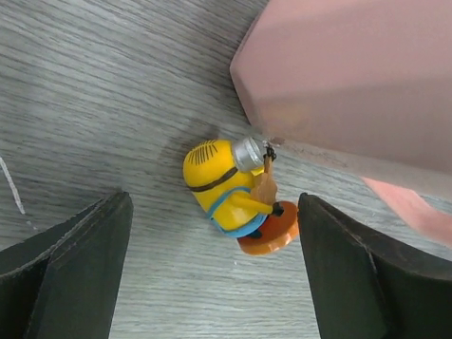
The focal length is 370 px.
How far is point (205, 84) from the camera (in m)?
0.16
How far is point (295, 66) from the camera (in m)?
0.12
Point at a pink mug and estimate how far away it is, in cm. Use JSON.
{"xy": [377, 67], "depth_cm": 9.0}
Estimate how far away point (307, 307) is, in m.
0.21
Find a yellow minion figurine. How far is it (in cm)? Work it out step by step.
Location: (218, 167)
Opposite edges: (214, 140), (249, 236)
Size in the image = sqrt((249 - 214)^2 + (236 - 140)^2) = 102 px
True size ≈ 4.3 cm
Distance from the camera = focal length * true size / size in the image = 370 * 4.3 / 102 = 15.6 cm
